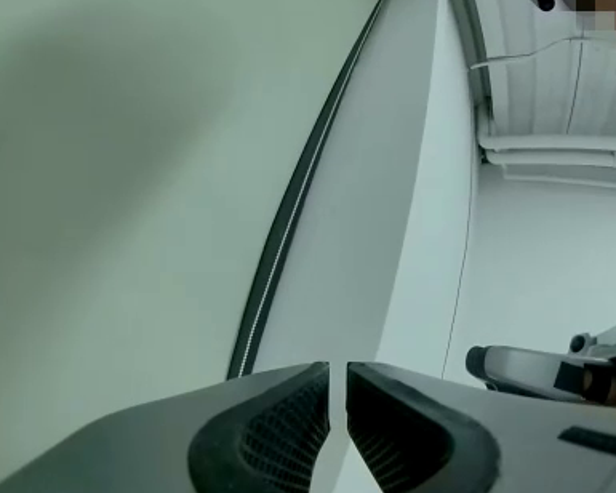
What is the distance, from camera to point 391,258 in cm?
33.9

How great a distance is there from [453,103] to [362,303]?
0.701 meters

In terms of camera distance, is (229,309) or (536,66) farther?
(536,66)

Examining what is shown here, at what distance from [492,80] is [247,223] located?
62.48 inches

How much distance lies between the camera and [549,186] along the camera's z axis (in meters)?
1.276

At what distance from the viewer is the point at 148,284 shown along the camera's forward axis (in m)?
0.324

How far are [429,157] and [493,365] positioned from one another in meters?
0.396

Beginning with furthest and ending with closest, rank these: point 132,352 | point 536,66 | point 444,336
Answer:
point 536,66, point 444,336, point 132,352

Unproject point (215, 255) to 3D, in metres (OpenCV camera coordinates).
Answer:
(-0.156, 0.015, 0.401)

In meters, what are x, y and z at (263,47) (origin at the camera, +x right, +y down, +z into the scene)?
(-0.096, -0.382, 0.391)

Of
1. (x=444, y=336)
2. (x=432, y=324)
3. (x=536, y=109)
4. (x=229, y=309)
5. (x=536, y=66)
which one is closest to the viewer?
(x=229, y=309)

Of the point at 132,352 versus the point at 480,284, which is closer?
the point at 132,352

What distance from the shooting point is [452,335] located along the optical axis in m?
0.892

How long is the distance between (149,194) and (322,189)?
1.008ft

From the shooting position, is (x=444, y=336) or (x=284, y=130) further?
(x=444, y=336)

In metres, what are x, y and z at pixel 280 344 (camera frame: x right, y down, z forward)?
(-0.051, 0.175, 0.416)

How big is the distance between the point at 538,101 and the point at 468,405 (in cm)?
209.7

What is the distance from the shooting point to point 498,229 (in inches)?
57.44

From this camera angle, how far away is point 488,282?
140.6 cm

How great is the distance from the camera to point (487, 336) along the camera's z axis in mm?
1304

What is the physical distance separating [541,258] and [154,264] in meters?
2.020

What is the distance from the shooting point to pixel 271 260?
467 millimetres

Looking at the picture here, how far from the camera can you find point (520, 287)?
4.146 ft
